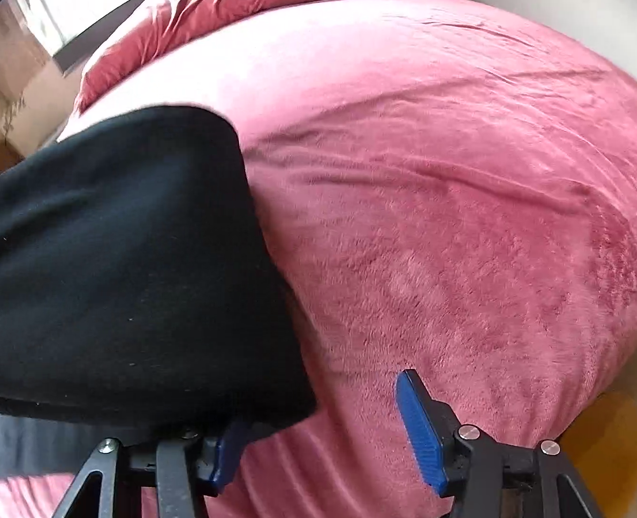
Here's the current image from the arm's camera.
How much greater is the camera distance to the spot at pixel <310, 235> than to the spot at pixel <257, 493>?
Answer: 0.065 m.
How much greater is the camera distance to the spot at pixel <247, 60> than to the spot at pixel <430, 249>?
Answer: 0.182 m.
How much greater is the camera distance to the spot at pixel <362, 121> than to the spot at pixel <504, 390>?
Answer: 0.099 m.
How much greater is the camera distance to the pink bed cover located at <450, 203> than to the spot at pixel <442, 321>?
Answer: 0.035 m.
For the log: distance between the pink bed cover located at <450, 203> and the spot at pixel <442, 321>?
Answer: 0.082 m.
